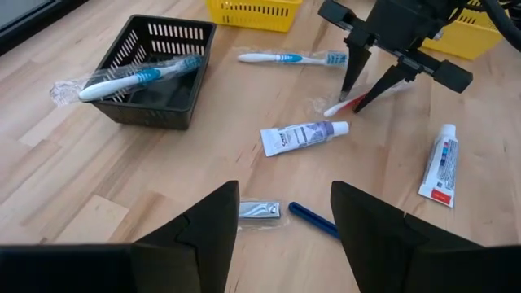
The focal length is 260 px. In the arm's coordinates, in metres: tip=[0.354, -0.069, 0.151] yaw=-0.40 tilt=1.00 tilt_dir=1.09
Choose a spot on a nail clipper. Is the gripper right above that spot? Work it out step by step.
Nail clipper: pixel (260, 211)
Going straight down, the gripper lands at: (256, 275)
Offset right in the picture ≈ 0.002 m
Offset up in the picture ≈ 0.052 m
Picture right, in the arm's axes = (cos(yaw), sin(yaw)) = (cos(-0.40), sin(-0.40)) = (0.921, -0.389)
Picture up, in the arm's axes = (-sin(yaw), cos(yaw)) = (0.389, 0.921)
Move = offset right · picture right + offset up · picture up = 0.002 · (0.921, -0.389) + 0.052 · (0.389, 0.921) = (0.022, 0.047) m
New position = tip + move = (0.354, -0.069) + (0.022, 0.047) = (0.376, -0.022) m
Length of the move = √(0.022² + 0.047²) = 0.052 m
Lined up (within 0.02 m)? 0.052 ≥ 0.02, so no
